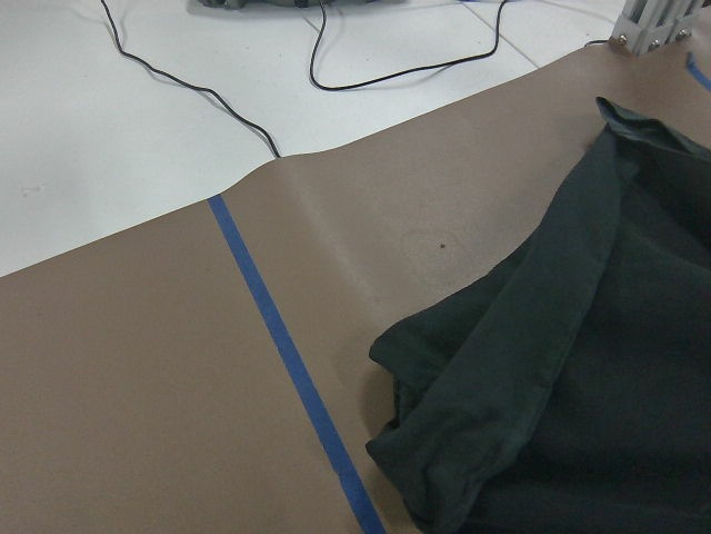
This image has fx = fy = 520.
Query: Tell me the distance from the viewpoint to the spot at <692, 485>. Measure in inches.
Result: 10.0
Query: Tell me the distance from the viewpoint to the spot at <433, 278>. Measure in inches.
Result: 13.0
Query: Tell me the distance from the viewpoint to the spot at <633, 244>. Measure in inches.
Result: 13.0
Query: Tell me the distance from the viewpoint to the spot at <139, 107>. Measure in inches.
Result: 23.2
